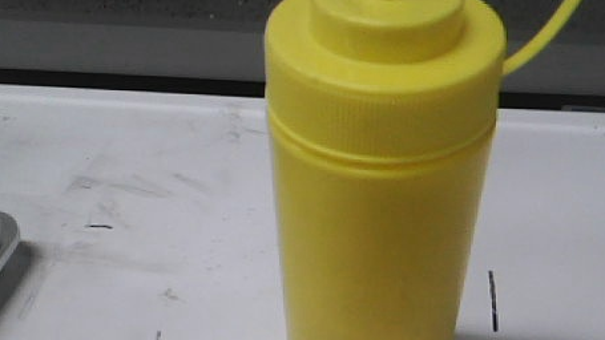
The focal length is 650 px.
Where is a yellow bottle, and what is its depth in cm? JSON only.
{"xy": [386, 56], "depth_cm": 15.0}
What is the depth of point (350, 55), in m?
0.152
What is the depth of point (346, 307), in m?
0.195
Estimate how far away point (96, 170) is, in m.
0.387
